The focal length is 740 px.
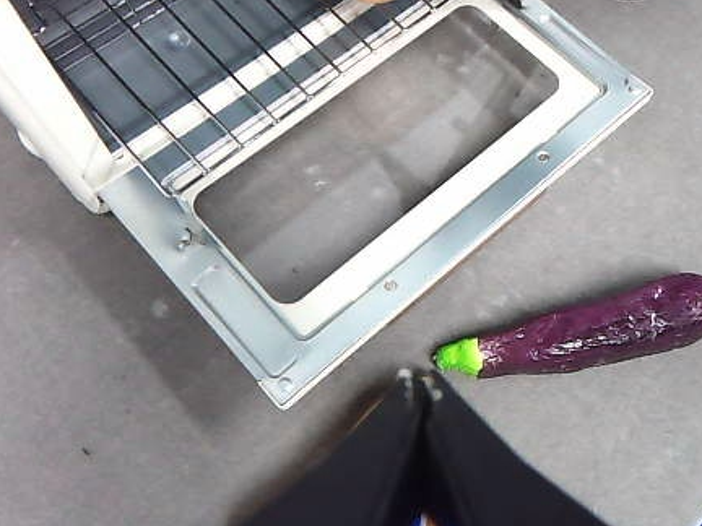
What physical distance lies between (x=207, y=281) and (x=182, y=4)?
20.6 centimetres

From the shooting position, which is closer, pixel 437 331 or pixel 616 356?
pixel 616 356

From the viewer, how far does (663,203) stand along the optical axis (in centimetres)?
45.5

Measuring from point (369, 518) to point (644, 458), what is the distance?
361mm

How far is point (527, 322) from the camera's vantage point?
0.41 m

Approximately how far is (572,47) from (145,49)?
10.57 inches

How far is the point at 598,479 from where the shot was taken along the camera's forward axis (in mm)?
393

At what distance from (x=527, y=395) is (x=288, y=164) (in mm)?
208

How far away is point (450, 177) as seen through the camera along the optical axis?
470 millimetres

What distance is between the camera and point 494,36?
20.12 inches

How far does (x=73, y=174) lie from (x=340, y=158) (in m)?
0.16

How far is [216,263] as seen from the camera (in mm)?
407

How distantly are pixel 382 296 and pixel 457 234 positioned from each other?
56 mm

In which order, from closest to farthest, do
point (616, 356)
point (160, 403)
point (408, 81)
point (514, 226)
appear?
point (616, 356), point (160, 403), point (514, 226), point (408, 81)

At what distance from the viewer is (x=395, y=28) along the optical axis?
1.516 ft

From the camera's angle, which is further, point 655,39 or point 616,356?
point 655,39

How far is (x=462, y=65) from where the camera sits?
50.3 centimetres

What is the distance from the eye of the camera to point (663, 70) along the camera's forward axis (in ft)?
1.62

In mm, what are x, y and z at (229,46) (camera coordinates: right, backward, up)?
(-77, -483, 140)

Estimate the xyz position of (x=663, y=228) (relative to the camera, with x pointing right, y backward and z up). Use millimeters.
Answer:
(196, -448, 22)

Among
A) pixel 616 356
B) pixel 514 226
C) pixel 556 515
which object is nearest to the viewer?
pixel 556 515

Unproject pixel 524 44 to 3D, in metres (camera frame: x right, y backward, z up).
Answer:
(0.111, -0.465, 0.141)

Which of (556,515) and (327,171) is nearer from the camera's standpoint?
(556,515)
